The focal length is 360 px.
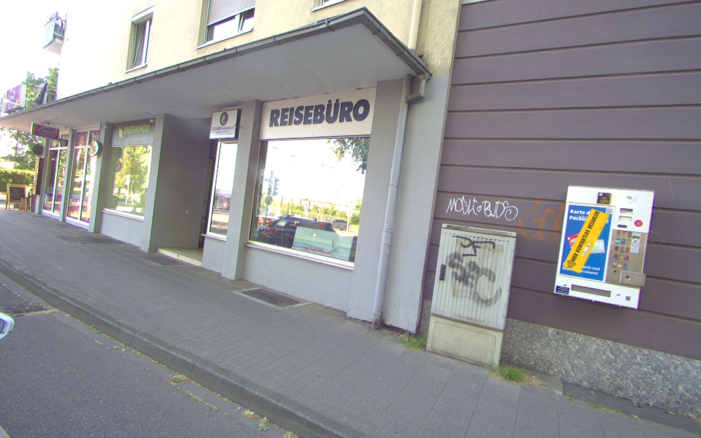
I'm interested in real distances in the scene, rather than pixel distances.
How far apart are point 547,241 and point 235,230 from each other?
5.01 m

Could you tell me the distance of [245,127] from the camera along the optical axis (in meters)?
6.57

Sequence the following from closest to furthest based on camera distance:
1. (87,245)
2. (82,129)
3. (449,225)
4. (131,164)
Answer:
(449,225), (87,245), (131,164), (82,129)

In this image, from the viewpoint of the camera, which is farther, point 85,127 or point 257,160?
point 85,127

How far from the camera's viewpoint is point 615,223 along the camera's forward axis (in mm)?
3297

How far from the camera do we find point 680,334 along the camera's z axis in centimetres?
325

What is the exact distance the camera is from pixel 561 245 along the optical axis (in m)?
3.73

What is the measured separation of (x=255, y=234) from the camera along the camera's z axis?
6544 millimetres

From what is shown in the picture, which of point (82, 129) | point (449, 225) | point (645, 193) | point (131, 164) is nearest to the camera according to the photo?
point (645, 193)

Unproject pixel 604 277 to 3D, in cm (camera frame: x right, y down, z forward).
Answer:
(233, 43, 332)

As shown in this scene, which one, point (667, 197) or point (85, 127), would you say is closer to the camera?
point (667, 197)

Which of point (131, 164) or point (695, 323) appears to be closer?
point (695, 323)

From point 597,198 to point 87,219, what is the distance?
13222 mm

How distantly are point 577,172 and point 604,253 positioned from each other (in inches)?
33.6

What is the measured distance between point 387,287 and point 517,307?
1516mm

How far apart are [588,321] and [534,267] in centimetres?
68

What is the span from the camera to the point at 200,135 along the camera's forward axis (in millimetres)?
9162

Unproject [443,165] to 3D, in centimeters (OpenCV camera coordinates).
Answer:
(110, -73, 433)

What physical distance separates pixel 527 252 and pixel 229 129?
5562 millimetres

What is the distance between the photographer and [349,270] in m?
5.17

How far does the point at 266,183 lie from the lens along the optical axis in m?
6.41

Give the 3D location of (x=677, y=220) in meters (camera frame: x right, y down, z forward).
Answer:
(2.99, -0.08, 3.31)

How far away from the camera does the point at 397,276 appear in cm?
452
